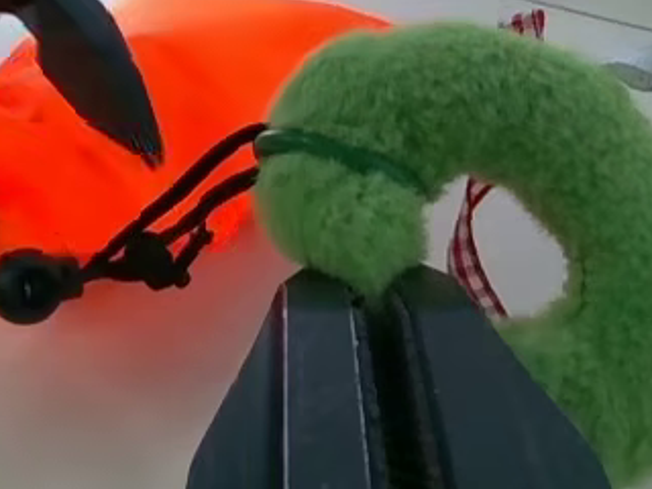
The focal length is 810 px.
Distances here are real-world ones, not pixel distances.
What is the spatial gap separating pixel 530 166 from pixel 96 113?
134mm

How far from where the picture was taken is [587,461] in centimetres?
6.6

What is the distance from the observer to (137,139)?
18.8cm

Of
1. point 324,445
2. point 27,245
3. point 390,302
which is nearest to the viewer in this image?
point 324,445

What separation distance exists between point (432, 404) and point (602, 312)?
36mm

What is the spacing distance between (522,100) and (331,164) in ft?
0.077

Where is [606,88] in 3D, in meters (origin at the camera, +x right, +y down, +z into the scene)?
(0.033, -0.018, 0.095)

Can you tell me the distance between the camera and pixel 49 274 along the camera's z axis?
168 millimetres

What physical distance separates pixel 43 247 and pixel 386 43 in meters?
0.115

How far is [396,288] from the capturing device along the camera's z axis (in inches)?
3.51

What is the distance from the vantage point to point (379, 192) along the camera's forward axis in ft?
0.299

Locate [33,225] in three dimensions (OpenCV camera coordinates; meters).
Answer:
(-0.068, -0.005, 0.185)

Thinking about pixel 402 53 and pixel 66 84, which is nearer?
pixel 402 53

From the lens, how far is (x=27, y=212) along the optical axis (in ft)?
0.612

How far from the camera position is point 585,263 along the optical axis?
0.097m

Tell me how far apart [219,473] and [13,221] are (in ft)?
0.451

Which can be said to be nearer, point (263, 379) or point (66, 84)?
point (263, 379)

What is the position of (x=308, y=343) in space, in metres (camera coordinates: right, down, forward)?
(-0.002, 0.009, 0.077)

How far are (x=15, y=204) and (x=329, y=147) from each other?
119mm

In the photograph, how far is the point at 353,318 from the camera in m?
0.083

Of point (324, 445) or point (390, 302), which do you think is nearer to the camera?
point (324, 445)

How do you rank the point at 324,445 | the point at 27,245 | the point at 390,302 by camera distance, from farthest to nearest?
the point at 27,245, the point at 390,302, the point at 324,445

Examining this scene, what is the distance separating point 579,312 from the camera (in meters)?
0.098
